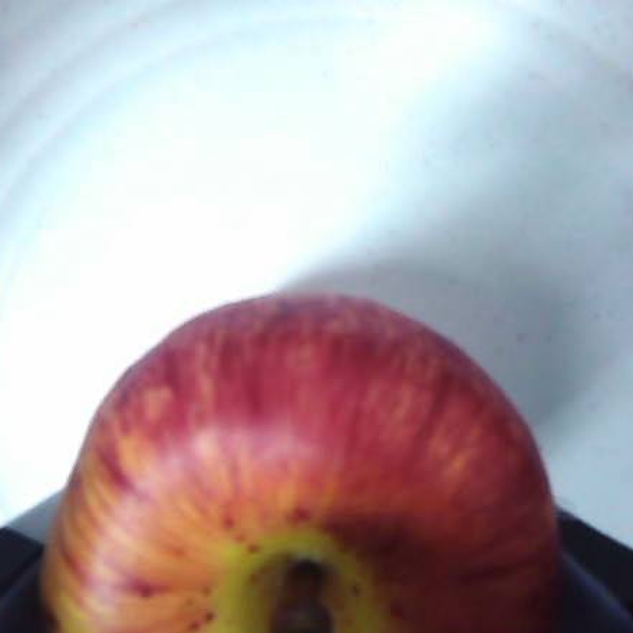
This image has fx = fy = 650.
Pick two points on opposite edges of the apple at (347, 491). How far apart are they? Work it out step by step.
Physical span ≈ 6.2 cm
Edge pixels: (65, 491), (549, 491)
Apparent span = 549 - 65 = 484 px
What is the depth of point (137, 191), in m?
0.138
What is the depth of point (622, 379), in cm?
13.0
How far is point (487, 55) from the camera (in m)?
0.129
